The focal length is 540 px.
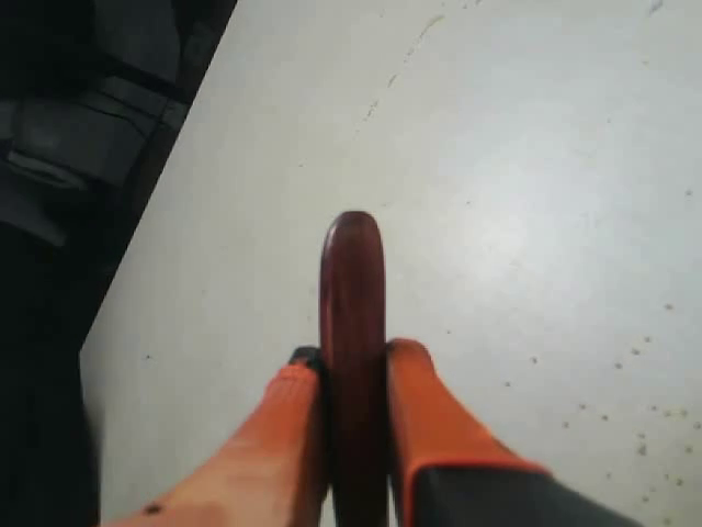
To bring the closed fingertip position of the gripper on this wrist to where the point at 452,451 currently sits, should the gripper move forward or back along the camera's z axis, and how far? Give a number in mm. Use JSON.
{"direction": "back", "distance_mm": 44}

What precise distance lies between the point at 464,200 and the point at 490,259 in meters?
0.032

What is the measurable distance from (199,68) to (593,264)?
58.36 inches

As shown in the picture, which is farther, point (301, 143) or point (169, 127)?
point (169, 127)

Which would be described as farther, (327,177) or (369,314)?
(327,177)

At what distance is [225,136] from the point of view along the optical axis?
1.601 feet

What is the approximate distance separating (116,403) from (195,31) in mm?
1215

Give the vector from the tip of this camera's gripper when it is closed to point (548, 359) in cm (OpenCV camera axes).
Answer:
(6.3, 0.5, 5.7)

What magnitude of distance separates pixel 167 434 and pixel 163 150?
1.231 m

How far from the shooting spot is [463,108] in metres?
0.246

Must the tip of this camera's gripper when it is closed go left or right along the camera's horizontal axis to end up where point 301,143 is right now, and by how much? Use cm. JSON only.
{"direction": "left", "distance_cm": 3.4}

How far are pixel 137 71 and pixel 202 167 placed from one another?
31.85 inches

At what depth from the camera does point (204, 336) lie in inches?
15.44

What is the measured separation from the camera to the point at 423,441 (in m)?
0.079

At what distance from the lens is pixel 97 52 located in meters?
1.149

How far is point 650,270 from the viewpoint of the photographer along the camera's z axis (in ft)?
0.525

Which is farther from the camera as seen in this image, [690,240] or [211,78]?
[211,78]

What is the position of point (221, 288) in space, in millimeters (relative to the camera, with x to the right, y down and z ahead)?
(-94, 35, 396)

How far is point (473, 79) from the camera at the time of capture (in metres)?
0.247

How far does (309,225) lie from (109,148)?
1.297 meters

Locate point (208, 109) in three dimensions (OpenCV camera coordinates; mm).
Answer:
(-143, -133, 552)

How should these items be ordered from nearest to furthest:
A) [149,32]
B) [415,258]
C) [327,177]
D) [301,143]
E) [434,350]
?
1. [434,350]
2. [415,258]
3. [327,177]
4. [301,143]
5. [149,32]

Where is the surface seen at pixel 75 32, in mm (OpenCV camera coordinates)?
(-676, -512, 1345)

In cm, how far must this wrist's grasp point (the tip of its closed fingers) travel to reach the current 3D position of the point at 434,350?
10.2

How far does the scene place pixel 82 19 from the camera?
4.436 ft

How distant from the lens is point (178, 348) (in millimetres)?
424

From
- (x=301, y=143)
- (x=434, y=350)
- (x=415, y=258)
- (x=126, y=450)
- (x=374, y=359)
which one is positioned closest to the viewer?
(x=374, y=359)
